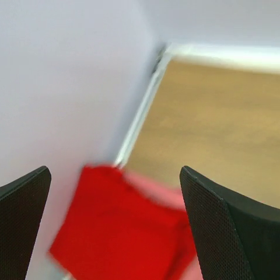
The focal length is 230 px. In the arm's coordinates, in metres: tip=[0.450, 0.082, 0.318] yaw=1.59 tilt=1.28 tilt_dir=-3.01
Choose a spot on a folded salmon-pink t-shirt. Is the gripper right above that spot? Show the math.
Folded salmon-pink t-shirt: at (165, 195)
Spot straight below the gripper: (180, 210)
Gap right in the picture ≈ -0.023 m
Gap up in the picture ≈ 0.026 m
Picture right, in the arm's axes = (cos(yaw), sin(yaw)) = (cos(1.59), sin(1.59)) = (-0.019, 1.000)
Picture up, in the arm's axes = (-sin(yaw), cos(yaw)) = (-1.000, -0.019)
Move = gap right · picture right + gap up · picture up = -0.023 · (-0.019, 1.000) + 0.026 · (-1.000, -0.019) = (-0.026, -0.023) m
Target = tip + move = (0.450, 0.082) + (-0.026, -0.023) = (0.424, 0.059) m
Distance to move = √((-0.026)² + (-0.023)²) = 0.035 m
Lined up (within 0.02 m)? 0.035 ≥ 0.02, so no
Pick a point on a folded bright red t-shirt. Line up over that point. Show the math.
Folded bright red t-shirt: at (122, 230)
Spot straight below the gripper: (180, 210)
Gap right in the picture ≈ -0.100 m
Gap up in the picture ≈ -0.031 m
Picture right, in the arm's axes = (cos(yaw), sin(yaw)) = (cos(1.59), sin(1.59)) = (-0.019, 1.000)
Picture up, in the arm's axes = (-sin(yaw), cos(yaw)) = (-1.000, -0.019)
Move = gap right · picture right + gap up · picture up = -0.100 · (-0.019, 1.000) + (-0.031) · (-1.000, -0.019) = (0.033, -0.099) m
Target = tip + move = (0.450, 0.082) + (0.033, -0.099) = (0.483, -0.017) m
Distance to move = √(0.033² + (-0.099)²) = 0.104 m
Lined up before moving (within 0.02 m)? 0.104 ≥ 0.02, so no
